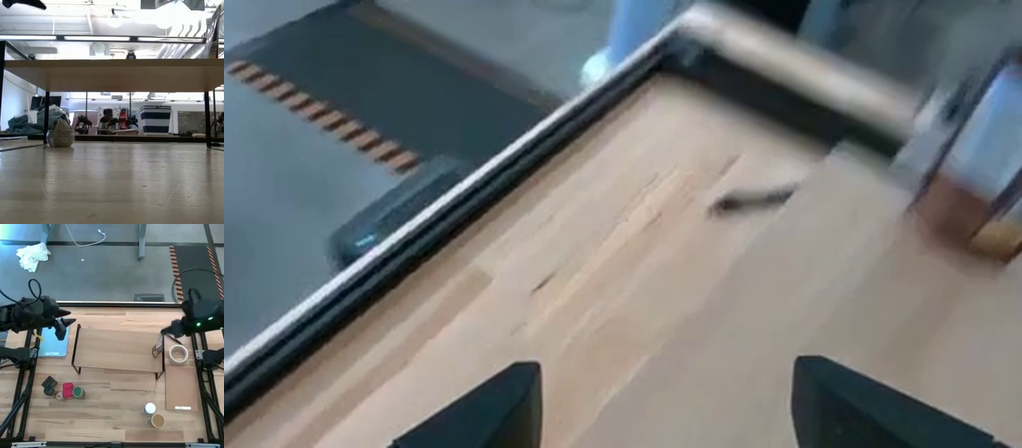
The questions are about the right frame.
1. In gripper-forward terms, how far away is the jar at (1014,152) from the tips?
around 29.4 cm
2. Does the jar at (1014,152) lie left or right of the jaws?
right
